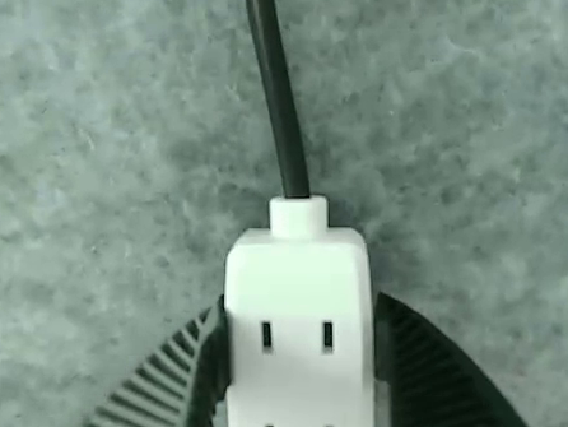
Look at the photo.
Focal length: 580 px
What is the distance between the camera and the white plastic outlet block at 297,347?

4.3 inches

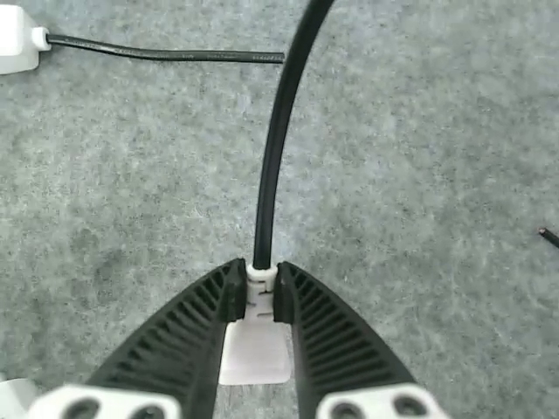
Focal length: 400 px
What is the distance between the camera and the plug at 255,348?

5.4 inches

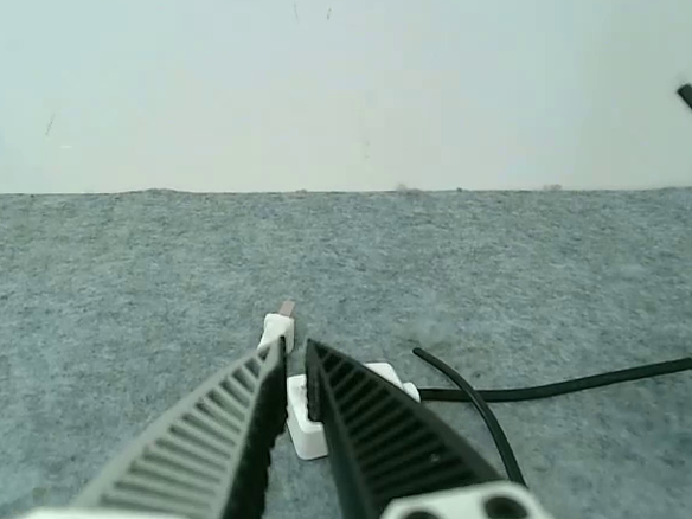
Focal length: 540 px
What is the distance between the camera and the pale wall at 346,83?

15.3 inches

